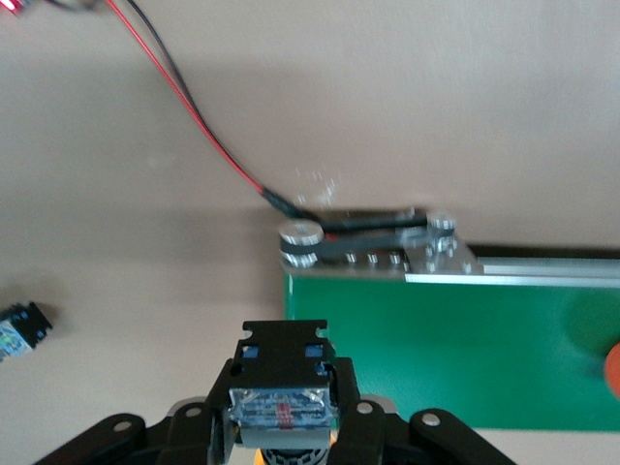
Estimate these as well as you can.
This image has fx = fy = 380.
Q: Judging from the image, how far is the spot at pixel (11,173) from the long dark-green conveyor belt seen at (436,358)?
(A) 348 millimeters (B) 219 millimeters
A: A
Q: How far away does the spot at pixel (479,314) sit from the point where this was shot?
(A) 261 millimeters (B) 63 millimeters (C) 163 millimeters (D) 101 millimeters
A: A
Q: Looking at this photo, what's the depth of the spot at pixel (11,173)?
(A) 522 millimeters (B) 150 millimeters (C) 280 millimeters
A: C
